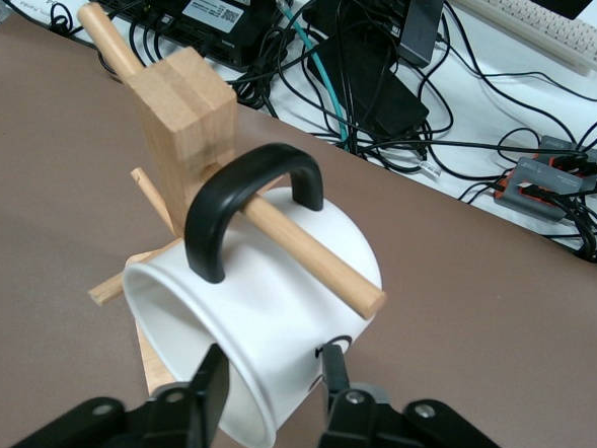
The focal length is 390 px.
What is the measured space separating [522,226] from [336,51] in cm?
36.5

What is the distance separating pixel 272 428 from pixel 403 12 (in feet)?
2.165

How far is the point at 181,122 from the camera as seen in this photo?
0.382 ft

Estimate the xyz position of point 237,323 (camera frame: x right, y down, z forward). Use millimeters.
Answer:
(-21, 34, 133)

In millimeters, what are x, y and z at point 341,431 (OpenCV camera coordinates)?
(11, 53, 99)

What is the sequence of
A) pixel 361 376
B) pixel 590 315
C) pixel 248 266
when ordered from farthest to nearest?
pixel 590 315
pixel 361 376
pixel 248 266

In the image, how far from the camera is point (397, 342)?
1.467 ft

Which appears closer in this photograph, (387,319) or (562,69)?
(387,319)

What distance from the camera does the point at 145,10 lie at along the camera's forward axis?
1.797 ft

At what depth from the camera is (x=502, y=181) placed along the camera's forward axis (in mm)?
559

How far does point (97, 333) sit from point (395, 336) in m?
0.323

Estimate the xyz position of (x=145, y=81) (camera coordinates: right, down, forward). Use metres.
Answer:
(-0.047, -0.044, 0.121)

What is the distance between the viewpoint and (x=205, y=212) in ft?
0.418

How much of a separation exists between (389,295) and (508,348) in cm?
15.7

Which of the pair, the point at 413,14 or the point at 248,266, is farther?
the point at 413,14

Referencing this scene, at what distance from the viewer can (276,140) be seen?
1.726 feet

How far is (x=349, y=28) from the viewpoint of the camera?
582 millimetres

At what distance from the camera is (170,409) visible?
112 millimetres

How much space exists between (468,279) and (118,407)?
46.7 cm

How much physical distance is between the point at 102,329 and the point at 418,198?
0.412 meters

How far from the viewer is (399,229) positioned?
50.7 centimetres

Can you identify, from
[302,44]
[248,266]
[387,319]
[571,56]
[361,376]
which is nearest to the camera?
[248,266]

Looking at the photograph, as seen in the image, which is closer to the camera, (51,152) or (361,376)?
(361,376)
